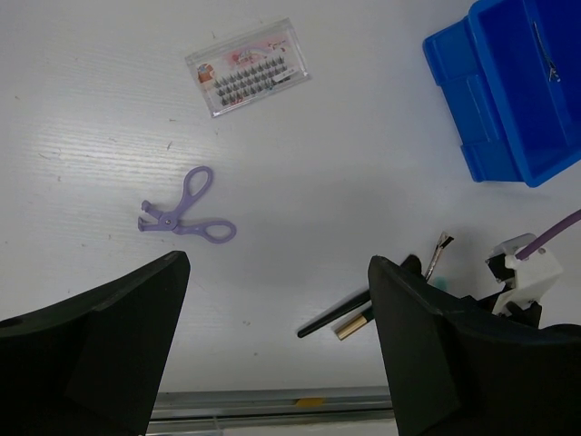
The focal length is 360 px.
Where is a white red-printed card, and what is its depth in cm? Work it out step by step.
Location: (248, 77)
Endpoints: (198, 87), (299, 47)
Apparent size = sqrt((299 - 198)**2 + (87 - 47)**2) = 109 px
Physical size ~ 11.6 cm
Depth = focal length * physical size / apparent size = 360 * 11.6 / 109 = 38.3 cm
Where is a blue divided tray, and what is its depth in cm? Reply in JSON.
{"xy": [472, 100], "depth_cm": 38.7}
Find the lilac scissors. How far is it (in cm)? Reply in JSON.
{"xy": [170, 220], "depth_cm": 36.8}
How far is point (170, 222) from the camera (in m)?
0.37
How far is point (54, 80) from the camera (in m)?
0.33
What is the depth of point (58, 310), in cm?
8.5
